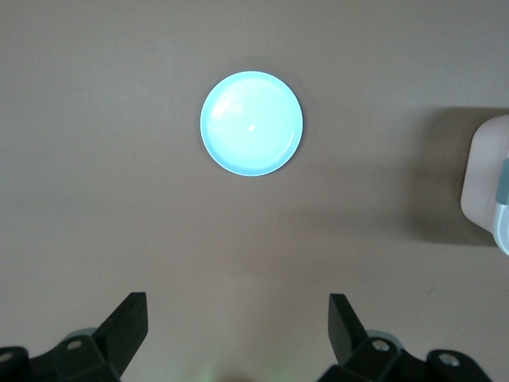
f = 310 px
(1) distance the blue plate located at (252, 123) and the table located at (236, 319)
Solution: approximately 411 millimetres
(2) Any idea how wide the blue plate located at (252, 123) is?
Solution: approximately 187 millimetres
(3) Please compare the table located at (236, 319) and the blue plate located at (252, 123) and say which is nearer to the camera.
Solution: the blue plate
